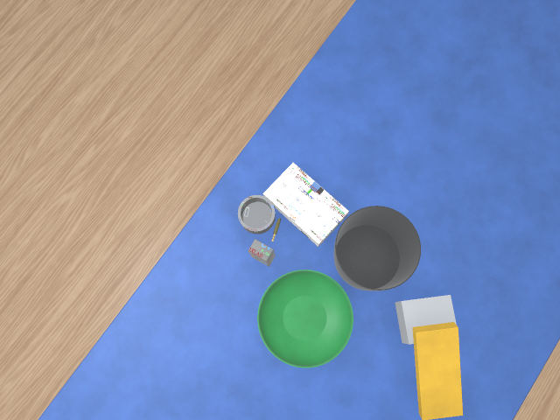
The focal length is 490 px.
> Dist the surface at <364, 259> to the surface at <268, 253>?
~7 inches
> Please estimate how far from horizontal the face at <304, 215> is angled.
~0 degrees
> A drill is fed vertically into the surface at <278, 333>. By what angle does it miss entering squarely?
~24 degrees
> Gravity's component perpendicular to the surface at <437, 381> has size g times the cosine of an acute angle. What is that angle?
~25 degrees
